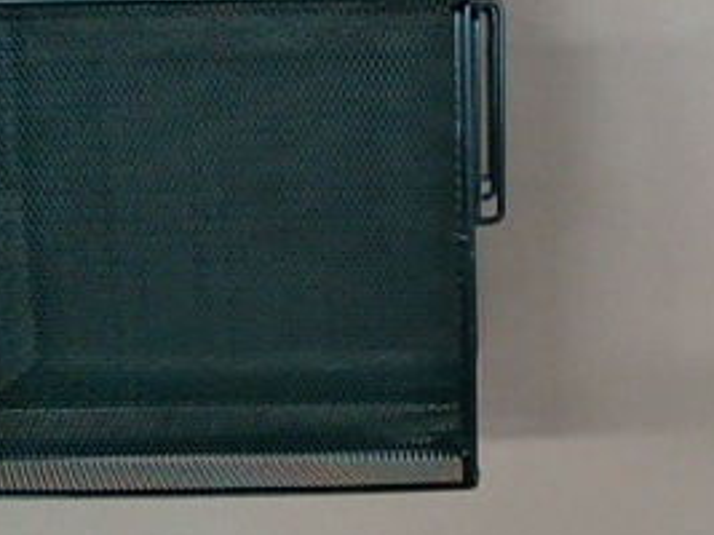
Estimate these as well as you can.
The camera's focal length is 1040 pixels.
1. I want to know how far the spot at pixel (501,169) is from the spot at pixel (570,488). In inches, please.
9.5
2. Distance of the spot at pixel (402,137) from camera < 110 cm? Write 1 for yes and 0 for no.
1
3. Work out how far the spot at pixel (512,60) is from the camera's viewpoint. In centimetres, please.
53.4
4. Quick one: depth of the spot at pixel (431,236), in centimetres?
54.8
